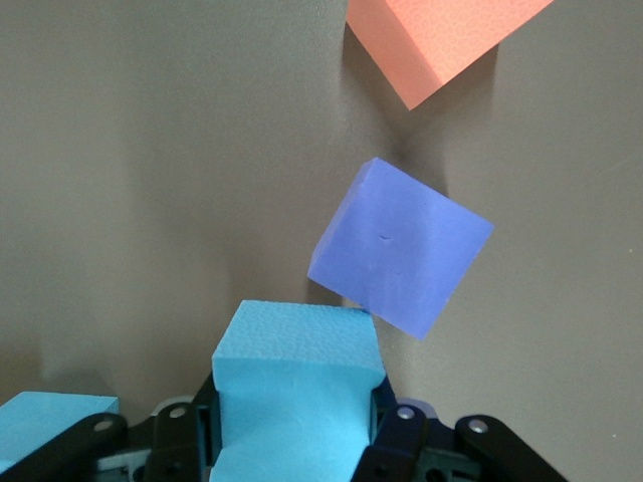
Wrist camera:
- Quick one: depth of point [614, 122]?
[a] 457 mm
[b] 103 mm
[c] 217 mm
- [c] 217 mm
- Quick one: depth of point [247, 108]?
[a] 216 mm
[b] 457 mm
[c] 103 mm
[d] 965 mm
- [a] 216 mm
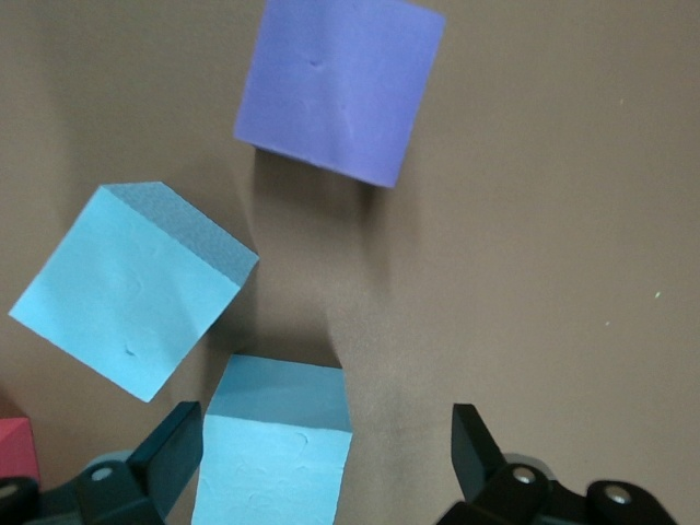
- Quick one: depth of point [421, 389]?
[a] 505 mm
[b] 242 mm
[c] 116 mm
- [b] 242 mm
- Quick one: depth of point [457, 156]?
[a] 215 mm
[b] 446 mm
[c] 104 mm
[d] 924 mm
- [a] 215 mm
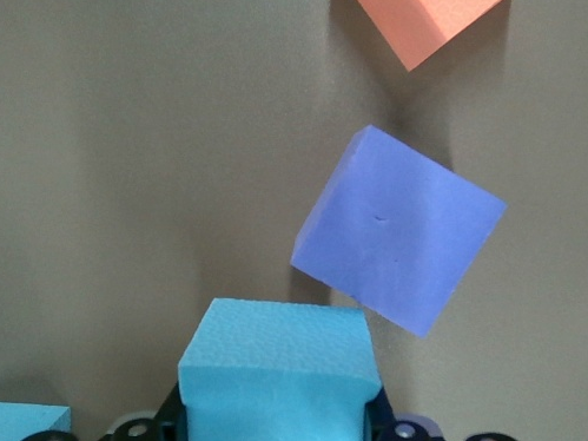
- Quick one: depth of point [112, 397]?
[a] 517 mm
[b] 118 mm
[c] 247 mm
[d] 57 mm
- [c] 247 mm
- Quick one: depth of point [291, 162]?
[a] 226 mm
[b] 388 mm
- [a] 226 mm
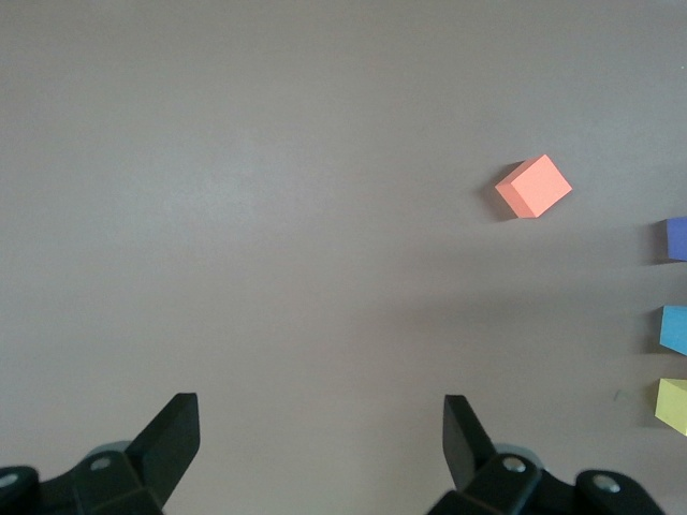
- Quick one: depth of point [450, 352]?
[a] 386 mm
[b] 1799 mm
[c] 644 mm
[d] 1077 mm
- [c] 644 mm
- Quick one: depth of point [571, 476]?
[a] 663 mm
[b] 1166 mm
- [a] 663 mm
